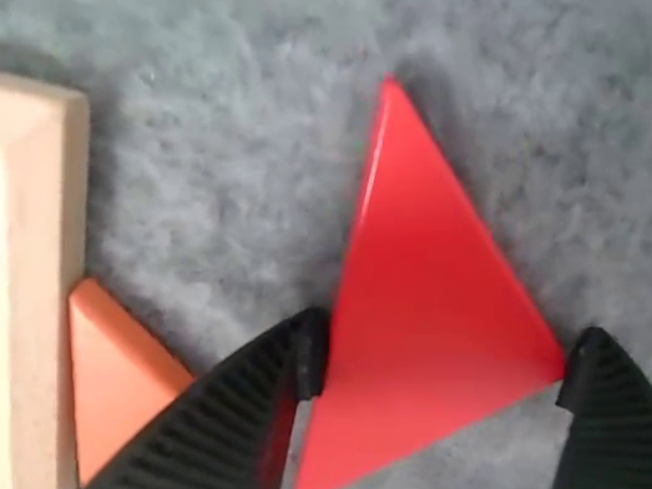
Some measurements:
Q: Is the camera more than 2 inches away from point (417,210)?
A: Yes.
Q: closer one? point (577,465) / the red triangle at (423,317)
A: Point (577,465).
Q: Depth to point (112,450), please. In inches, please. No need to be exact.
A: Approx. 5 inches.
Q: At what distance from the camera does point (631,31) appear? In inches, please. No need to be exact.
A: Approx. 4 inches.
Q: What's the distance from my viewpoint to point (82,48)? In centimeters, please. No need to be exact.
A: Approx. 10 centimeters.
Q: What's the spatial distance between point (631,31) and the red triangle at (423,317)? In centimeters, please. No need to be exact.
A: Approx. 6 centimeters.
